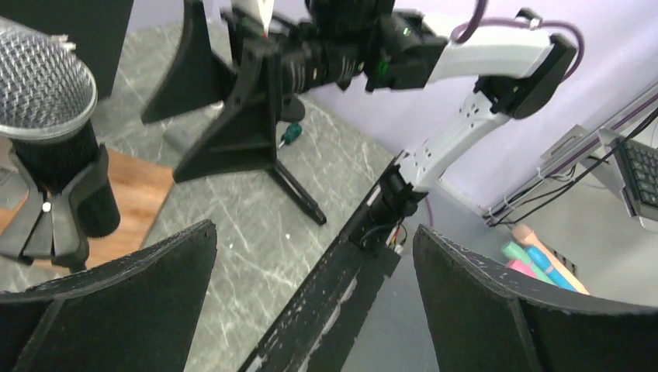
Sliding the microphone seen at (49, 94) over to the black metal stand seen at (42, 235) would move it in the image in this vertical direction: down.
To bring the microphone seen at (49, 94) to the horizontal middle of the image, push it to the right.
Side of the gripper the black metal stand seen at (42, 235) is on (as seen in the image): left
